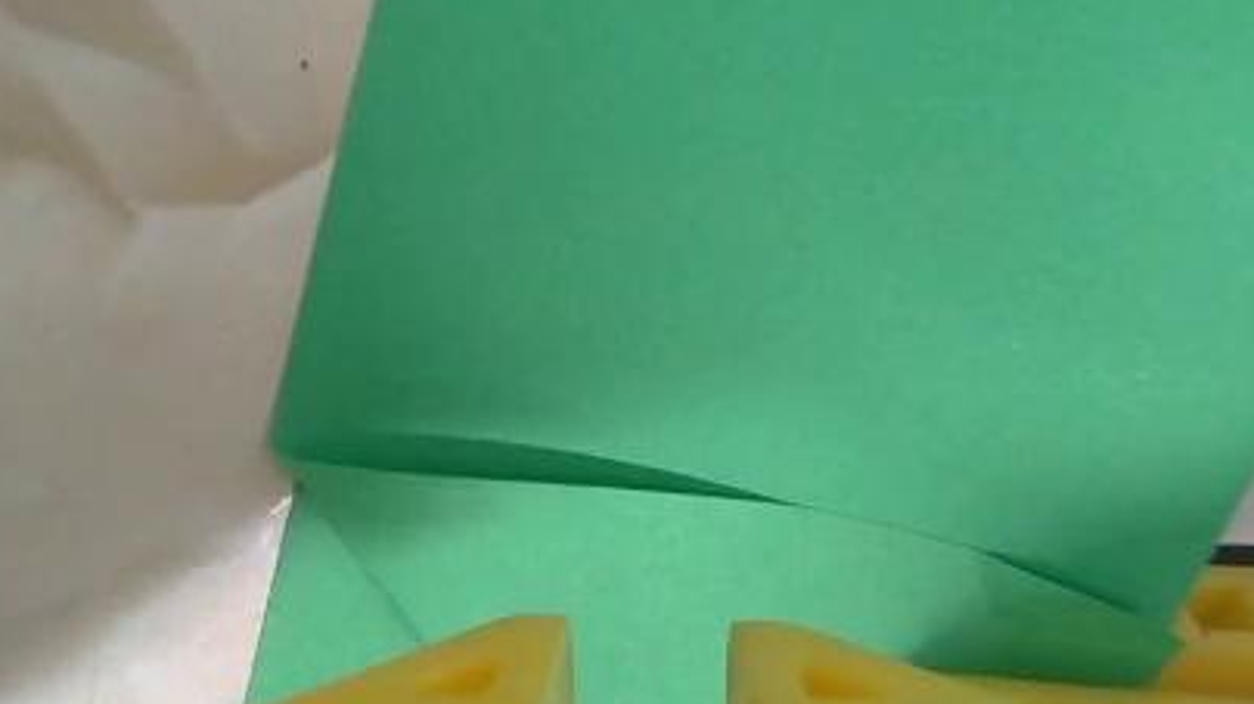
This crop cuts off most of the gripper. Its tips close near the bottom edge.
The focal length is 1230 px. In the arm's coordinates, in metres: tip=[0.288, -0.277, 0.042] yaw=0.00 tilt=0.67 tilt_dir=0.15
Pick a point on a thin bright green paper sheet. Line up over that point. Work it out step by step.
Thin bright green paper sheet: pixel (426, 559)
Spot straight below the gripper: (480, 520)
Error right in the image ~ -0.005 m
Error up in the image ~ -0.003 m
Image right, in the arm's axes = (cos(yaw), sin(yaw)) = (cos(0.00), sin(0.00)) = (1.000, 0.000)
Image up, in the arm's axes = (-sin(yaw), cos(yaw)) = (0.000, 1.000)
Move = error right * image right + error up * image up = -0.005 * (1.000, 0.000) + (-0.003) * (0.000, 1.000) = (-0.005, -0.003) m
Goal = tip + move = (0.288, -0.277) + (-0.005, -0.003) = (0.283, -0.280) m
Distance to move = sqrt((-0.005)**2 + (-0.003)**2) = 0.006 m
Lined up before the move (within 0.02 m)? 0.006 < 0.02, so yes
